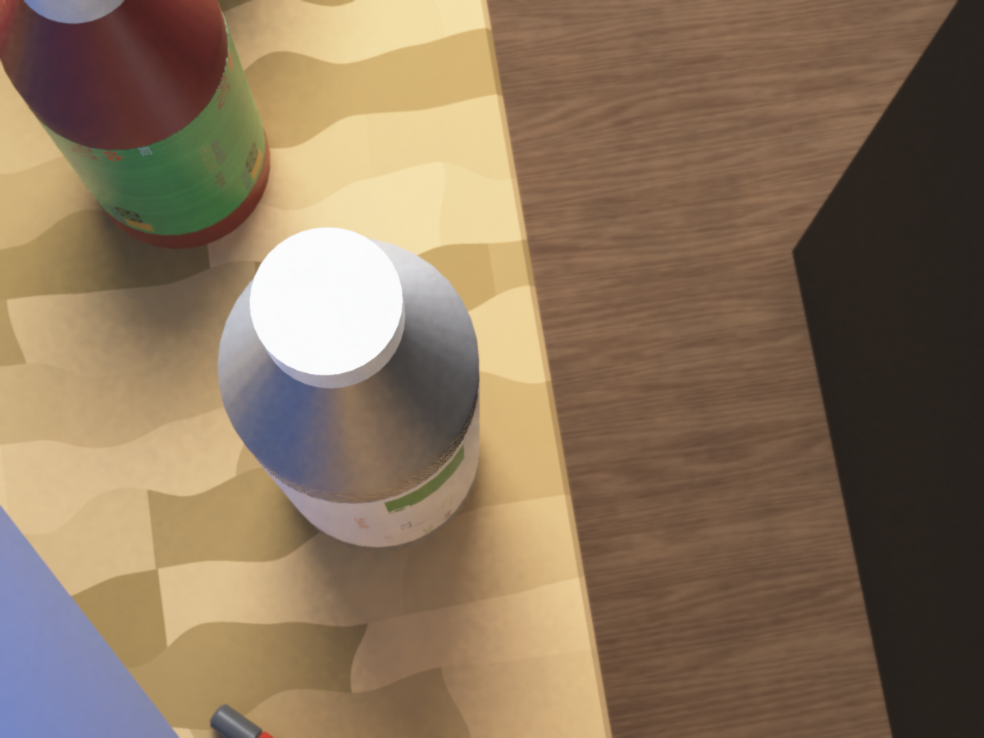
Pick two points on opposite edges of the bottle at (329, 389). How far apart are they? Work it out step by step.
Actual span ≈ 5.9 cm
Opposite edges: (220, 389), (479, 389)
Apparent span = 479 − 220 = 259 px
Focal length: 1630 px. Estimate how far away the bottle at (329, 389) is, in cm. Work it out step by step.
Depth = focal length × actual span ÷ apparent span = 1630 × 5.9 ÷ 259 = 37.1 cm
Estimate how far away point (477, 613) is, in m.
0.493
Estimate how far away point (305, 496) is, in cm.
39.3
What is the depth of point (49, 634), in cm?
42.1
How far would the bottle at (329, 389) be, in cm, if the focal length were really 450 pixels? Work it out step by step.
Depth = focal length × actual span ÷ apparent span = 450 × 5.9 ÷ 259 = 10.3 cm
